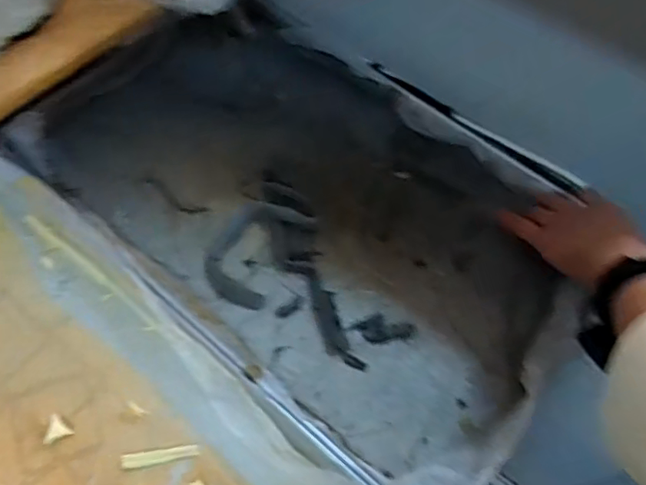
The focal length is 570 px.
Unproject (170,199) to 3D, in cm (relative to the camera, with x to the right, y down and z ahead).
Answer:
(-16.9, -4.8, 61.3)

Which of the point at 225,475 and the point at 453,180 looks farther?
the point at 453,180

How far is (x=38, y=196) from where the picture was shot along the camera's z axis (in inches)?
21.29

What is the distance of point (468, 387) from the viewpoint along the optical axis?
0.56 meters

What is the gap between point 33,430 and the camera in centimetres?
46.1

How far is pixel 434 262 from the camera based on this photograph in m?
0.63

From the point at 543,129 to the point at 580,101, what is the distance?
70mm

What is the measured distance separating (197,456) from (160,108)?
406mm

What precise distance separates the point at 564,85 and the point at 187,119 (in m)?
0.44

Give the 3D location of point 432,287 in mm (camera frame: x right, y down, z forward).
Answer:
(110, 47, 612)

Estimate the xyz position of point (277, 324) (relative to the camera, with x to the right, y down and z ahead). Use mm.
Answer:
(-46, 81, 556)

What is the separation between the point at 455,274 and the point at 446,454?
18.7 cm

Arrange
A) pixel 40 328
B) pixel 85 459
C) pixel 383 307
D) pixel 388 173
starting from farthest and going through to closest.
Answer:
pixel 388 173 → pixel 383 307 → pixel 40 328 → pixel 85 459

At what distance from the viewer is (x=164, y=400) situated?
0.49 metres

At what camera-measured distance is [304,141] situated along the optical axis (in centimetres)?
68.3

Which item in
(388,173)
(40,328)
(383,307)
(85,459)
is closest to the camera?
(85,459)

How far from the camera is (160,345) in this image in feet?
1.64

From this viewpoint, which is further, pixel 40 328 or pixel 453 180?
pixel 453 180

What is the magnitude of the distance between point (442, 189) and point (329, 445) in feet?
1.07

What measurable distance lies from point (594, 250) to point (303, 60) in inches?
15.87

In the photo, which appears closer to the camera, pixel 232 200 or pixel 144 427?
pixel 144 427

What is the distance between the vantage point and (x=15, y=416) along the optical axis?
46.4 centimetres

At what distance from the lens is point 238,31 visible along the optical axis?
71.8 centimetres
